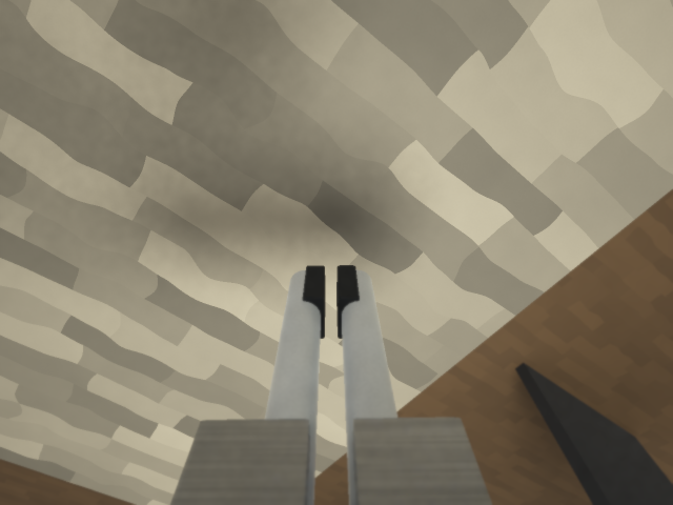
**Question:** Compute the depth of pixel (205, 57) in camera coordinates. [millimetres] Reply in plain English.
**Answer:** From the look of it, pixel (205, 57) is 153 millimeters from the camera.

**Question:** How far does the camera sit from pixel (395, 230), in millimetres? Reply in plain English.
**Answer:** The depth of pixel (395, 230) is 192 millimeters.

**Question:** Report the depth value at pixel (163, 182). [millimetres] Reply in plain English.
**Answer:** The range from the camera to pixel (163, 182) is 180 millimeters.

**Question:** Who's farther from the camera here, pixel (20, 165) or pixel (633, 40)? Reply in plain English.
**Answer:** In this photo, of pixel (20, 165) and pixel (633, 40), the more distant one is pixel (20, 165).

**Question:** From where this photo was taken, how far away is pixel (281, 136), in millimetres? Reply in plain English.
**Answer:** The range from the camera to pixel (281, 136) is 169 millimeters.

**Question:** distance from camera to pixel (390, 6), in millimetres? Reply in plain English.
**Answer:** The estimated depth of pixel (390, 6) from the camera is 145 millimeters.

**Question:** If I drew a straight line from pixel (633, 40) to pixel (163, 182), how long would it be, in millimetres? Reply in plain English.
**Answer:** From pixel (633, 40) to pixel (163, 182) it is 222 millimeters.

